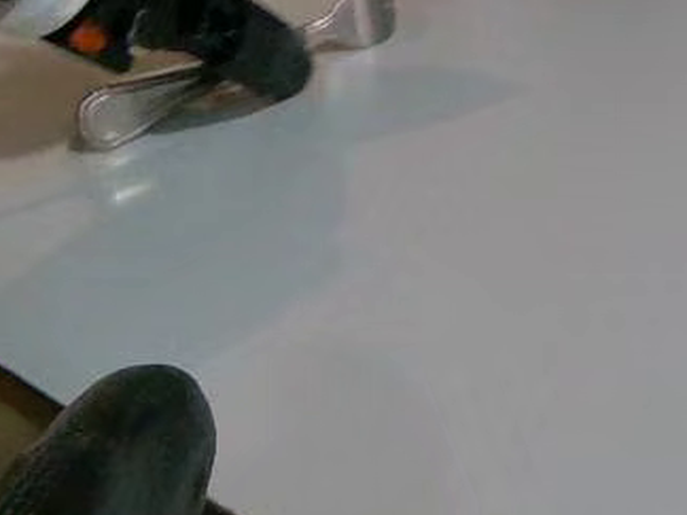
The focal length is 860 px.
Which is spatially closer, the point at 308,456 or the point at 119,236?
the point at 308,456

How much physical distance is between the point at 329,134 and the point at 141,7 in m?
0.076

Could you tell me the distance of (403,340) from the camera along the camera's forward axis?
8.42 inches

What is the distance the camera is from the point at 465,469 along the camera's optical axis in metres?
0.176

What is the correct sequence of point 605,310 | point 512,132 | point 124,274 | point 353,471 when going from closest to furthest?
1. point 353,471
2. point 605,310
3. point 124,274
4. point 512,132

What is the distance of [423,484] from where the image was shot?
0.572 feet

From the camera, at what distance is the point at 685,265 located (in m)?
0.224

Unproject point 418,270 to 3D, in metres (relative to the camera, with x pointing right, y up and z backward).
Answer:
(0.021, -0.004, -0.239)

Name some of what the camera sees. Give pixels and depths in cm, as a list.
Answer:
- fork (200, 70): 34.5 cm

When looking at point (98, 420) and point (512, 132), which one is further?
point (512, 132)

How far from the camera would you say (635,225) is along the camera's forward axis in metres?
0.243

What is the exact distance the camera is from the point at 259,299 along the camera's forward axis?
23.7 cm

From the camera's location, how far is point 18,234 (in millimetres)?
281

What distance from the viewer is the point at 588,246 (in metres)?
0.238

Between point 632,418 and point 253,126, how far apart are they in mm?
196

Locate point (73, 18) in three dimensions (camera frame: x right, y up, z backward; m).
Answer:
(-0.085, 0.076, -0.288)

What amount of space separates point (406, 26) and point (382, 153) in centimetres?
13.0

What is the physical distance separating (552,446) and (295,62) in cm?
22.0
